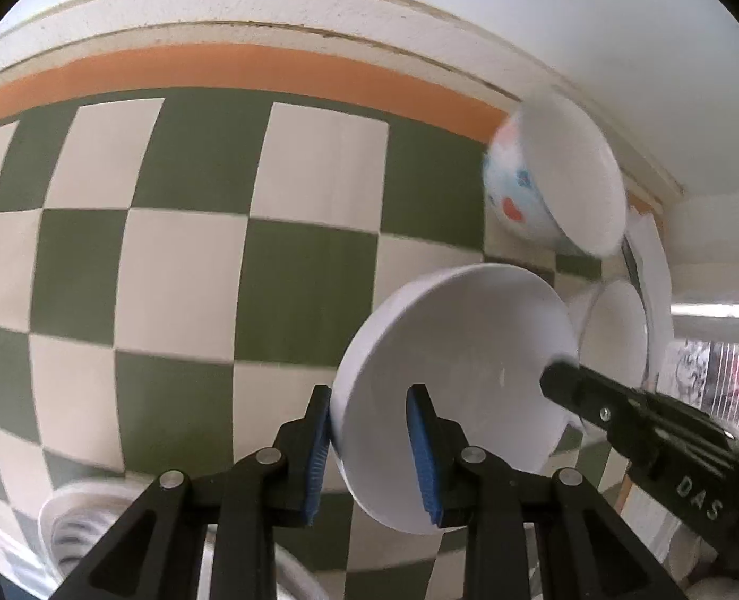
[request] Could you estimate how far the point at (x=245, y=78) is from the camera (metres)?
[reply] The camera is 0.174 m from the point at (x=245, y=78).
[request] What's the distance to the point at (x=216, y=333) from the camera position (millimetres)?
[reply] Maybe 173 mm.
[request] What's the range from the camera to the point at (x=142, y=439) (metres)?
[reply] 0.155 m.
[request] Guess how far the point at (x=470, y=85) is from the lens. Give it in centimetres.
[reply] That's 22.5 cm.
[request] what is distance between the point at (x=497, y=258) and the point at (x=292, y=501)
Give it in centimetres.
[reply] I get 21.5 cm.
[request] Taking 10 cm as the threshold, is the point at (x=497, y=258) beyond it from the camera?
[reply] Yes.
